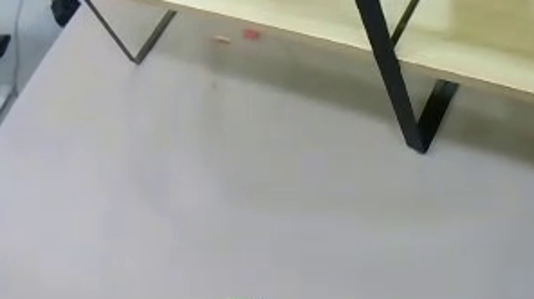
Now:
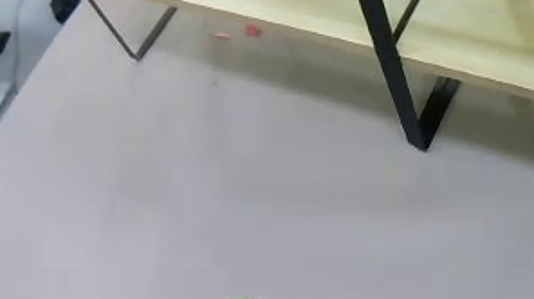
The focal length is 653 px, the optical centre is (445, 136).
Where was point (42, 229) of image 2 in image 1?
[42, 232]
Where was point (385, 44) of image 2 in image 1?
[383, 47]
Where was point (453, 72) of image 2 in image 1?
[451, 75]
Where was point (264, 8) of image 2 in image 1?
[262, 11]
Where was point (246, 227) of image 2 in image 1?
[245, 230]
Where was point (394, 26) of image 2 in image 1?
[392, 29]
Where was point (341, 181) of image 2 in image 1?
[340, 183]
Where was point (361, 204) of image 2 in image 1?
[360, 207]
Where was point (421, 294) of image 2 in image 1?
[419, 297]
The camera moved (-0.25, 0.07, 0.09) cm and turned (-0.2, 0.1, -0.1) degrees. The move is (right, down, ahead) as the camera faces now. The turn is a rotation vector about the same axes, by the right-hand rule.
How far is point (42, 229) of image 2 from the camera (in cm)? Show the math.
In image 1: (42, 232)
Lens distortion: too large to triangulate
Depth by eye ≈ 68.0 cm
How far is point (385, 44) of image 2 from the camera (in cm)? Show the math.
In image 1: (383, 47)
Lens distortion: small
With the camera's turn undone = (383, 47) rotated by (0.2, -0.1, 0.1) degrees = (382, 45)
Shift in x = 382 − 385 = -3 px, too small to triangulate
Depth by eye ≈ 51.1 cm
